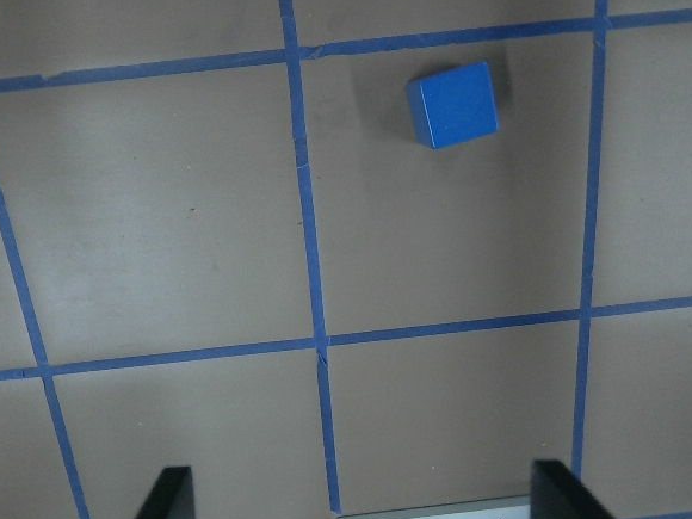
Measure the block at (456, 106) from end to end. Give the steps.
Physical span ≈ 6.0 cm
Endpoints: (413, 117), (493, 97)
Span in pixels = √((493 - 413)² + (117 - 97)²) = 82 px
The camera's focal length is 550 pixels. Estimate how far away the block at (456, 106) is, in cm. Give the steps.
Depth = focal length · physical span / span in pixels = 550 · 6.0 / 82 = 40.2 cm
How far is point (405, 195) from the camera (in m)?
0.459
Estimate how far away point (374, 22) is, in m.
0.418
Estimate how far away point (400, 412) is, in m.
0.520
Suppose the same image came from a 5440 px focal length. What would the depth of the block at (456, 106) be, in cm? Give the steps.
Depth = focal length · physical span / span in pixels = 5440 · 6.0 / 82 = 398.0 cm
